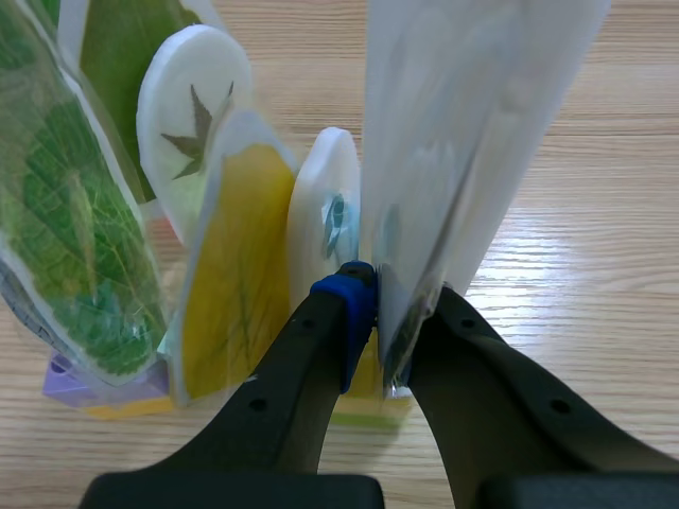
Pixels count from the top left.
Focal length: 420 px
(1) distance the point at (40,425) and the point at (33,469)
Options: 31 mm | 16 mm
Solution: 16 mm
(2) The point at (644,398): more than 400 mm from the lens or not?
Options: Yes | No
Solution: No
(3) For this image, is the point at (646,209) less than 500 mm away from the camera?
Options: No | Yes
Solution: Yes
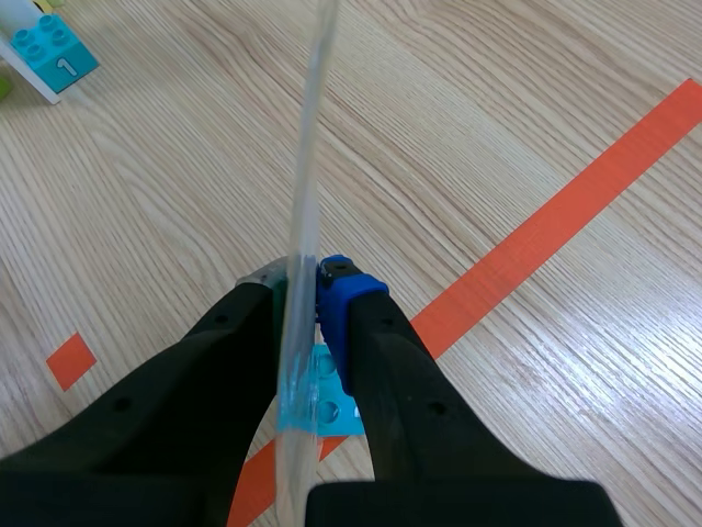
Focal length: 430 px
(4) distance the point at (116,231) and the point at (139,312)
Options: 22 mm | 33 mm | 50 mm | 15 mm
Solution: 50 mm
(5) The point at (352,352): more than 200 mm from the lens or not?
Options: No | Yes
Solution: No
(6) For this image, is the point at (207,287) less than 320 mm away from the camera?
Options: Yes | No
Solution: Yes
